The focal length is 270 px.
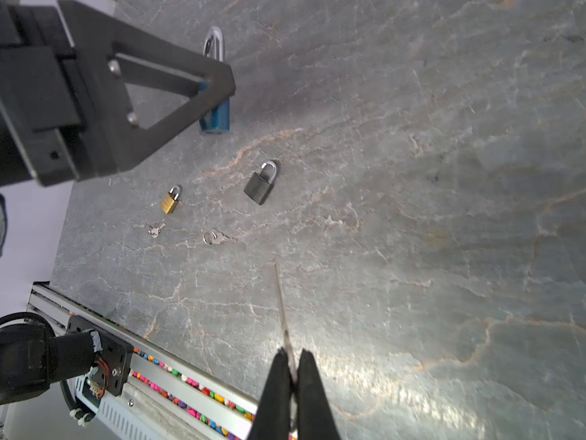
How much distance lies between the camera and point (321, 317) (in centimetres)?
28.1

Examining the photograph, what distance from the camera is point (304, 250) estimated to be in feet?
0.991

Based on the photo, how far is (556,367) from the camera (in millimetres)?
193

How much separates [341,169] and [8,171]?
0.255 metres

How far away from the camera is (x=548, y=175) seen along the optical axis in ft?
0.690

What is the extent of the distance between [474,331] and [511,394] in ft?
0.144

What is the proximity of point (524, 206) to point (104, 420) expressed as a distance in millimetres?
607

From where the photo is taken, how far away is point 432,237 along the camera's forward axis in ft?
0.796

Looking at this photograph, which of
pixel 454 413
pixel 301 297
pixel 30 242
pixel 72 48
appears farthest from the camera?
pixel 30 242

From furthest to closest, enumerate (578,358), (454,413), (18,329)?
1. (18,329)
2. (454,413)
3. (578,358)

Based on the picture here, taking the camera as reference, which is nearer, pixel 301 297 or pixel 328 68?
pixel 301 297

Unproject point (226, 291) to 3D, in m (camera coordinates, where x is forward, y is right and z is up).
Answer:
(0.347, -0.085, -0.086)

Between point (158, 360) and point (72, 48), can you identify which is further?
point (158, 360)

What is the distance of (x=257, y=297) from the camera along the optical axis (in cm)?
32.3

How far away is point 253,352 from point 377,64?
13.24 inches

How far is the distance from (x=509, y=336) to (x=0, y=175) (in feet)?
1.066

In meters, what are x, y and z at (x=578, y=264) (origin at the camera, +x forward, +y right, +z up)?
(0.195, 0.206, -0.030)

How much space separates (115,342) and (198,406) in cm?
18.8

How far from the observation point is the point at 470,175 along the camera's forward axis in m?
0.235

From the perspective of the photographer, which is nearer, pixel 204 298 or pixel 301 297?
pixel 301 297

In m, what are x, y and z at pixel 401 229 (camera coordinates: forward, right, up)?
(0.256, 0.104, -0.009)

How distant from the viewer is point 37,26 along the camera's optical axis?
4.15 inches

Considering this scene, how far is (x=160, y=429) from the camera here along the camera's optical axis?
364mm
